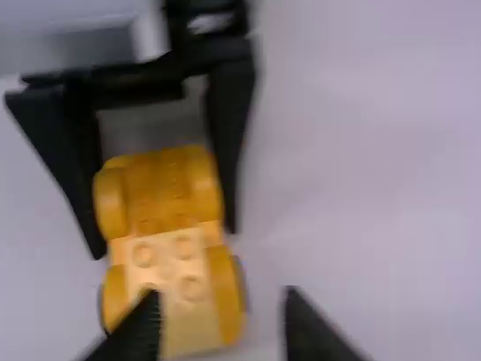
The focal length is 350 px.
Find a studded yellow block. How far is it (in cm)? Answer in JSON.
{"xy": [159, 206], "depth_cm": 14.8}
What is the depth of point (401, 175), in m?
0.185
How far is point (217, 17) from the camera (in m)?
0.126
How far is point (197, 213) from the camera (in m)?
0.148
